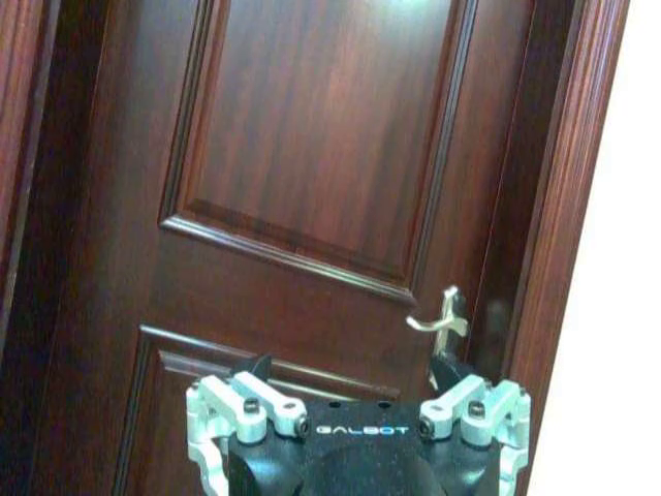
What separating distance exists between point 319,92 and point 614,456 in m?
0.748

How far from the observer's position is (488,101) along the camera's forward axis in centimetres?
65.2

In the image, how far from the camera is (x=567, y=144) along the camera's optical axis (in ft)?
1.834

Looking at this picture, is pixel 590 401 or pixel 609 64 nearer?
pixel 609 64

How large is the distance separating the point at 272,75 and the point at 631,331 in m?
0.739

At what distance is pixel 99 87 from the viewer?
1.709ft

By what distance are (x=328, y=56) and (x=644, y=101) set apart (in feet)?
1.846

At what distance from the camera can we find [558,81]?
578 mm

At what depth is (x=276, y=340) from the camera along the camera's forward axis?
1.984ft

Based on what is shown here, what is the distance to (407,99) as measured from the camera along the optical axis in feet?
2.059

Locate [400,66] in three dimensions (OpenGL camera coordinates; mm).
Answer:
(118, 253, -622)

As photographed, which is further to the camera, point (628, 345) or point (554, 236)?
point (628, 345)

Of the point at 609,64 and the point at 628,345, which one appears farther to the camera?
the point at 628,345

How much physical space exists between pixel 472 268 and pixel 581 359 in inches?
8.71

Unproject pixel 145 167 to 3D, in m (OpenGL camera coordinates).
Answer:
(-0.311, 0.099, -0.545)

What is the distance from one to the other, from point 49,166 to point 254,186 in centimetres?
28.2

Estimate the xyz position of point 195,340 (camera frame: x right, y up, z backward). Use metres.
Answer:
(-0.243, -0.119, -0.578)

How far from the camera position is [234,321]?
1.932 feet

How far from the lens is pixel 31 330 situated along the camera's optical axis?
0.482 meters

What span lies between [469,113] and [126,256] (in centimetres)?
64.2

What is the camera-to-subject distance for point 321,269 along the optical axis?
2.010ft
